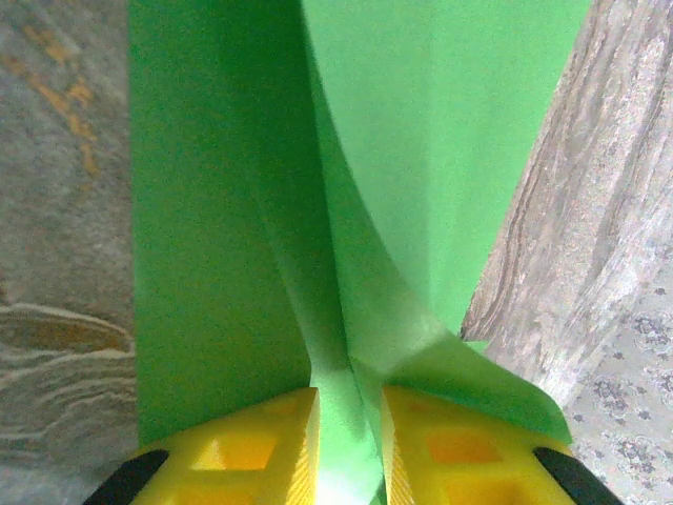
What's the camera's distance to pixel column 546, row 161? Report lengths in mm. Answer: 124 mm
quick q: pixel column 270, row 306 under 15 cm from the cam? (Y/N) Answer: Y
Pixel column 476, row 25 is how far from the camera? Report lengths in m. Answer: 0.076 m
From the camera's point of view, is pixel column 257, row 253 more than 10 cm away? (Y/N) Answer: N
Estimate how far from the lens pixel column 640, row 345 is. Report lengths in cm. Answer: 60.6 cm
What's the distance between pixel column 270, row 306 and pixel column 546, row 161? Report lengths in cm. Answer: 9.8 cm
